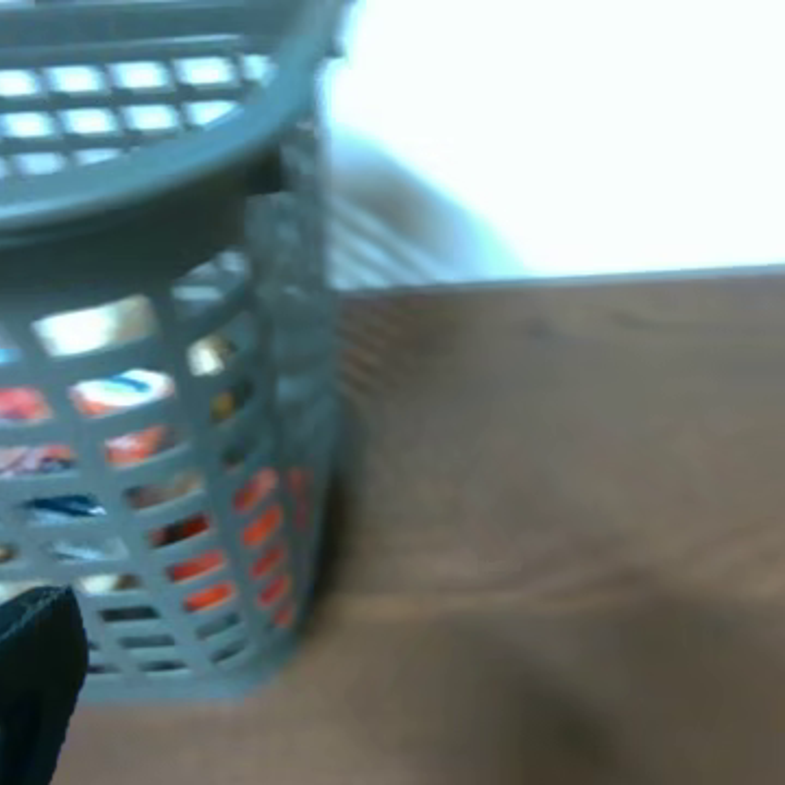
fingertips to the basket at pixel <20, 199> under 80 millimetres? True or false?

false

